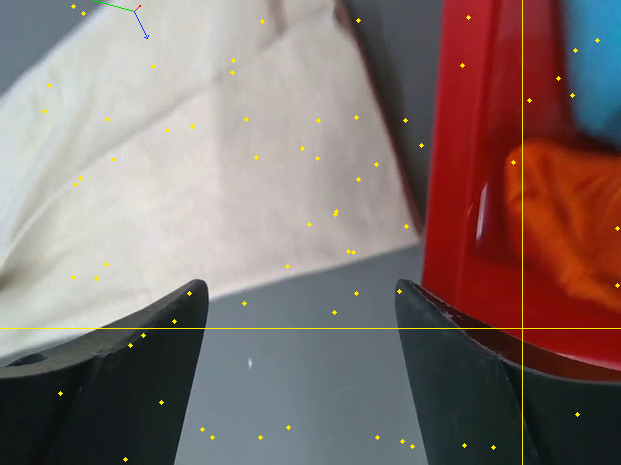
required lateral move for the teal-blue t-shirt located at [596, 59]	right
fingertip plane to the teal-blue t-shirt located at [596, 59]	6.5 cm
